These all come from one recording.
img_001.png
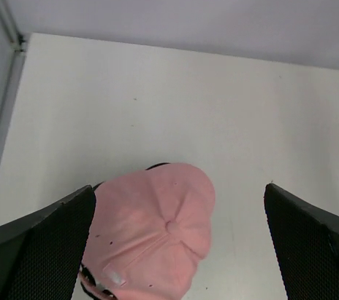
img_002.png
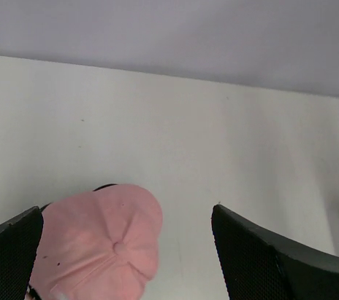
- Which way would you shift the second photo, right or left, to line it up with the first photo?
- right
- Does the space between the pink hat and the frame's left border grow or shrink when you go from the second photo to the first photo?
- grow
